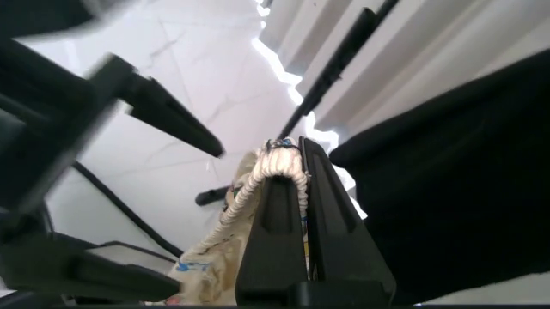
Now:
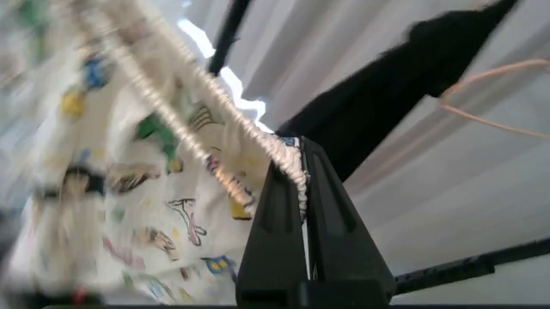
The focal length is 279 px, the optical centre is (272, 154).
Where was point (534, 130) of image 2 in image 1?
out of view
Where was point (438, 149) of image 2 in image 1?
out of view
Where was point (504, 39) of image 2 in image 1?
out of view
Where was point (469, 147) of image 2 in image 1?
out of view
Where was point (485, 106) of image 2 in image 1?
out of view
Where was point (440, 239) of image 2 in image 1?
out of view
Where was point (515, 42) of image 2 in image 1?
out of view
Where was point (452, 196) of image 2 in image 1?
out of view
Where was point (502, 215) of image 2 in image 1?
out of view
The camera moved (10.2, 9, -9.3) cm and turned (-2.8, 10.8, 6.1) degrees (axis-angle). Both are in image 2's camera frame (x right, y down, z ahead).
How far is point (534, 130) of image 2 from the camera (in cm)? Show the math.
Match in image 1: out of view, so can't triangulate
Depth: about 64.6 cm
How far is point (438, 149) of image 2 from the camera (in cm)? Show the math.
Match in image 1: out of view, so can't triangulate
Depth: about 80.7 cm
